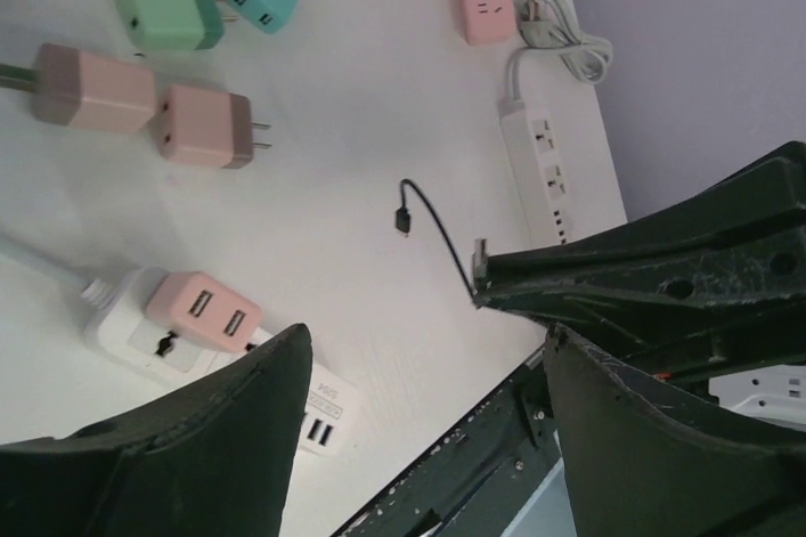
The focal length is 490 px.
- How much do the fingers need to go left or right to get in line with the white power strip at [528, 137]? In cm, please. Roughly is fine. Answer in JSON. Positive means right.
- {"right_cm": 10}
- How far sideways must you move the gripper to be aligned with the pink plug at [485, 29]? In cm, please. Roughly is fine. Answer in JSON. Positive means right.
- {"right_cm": 5}
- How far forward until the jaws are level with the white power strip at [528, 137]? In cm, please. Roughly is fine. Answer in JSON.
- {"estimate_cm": 34}
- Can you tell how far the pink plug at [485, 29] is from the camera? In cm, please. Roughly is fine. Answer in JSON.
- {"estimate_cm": 46}
